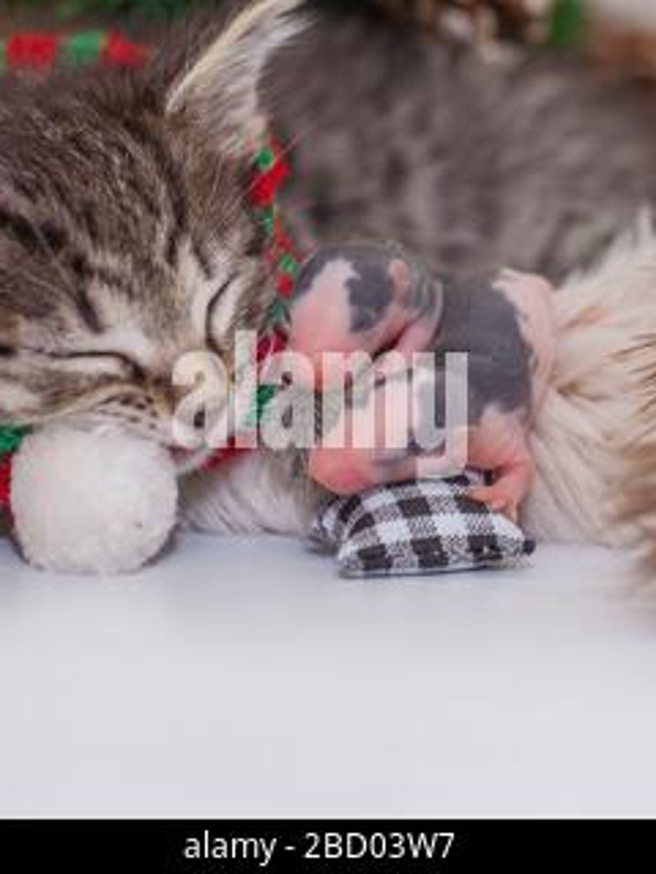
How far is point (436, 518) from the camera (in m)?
0.37
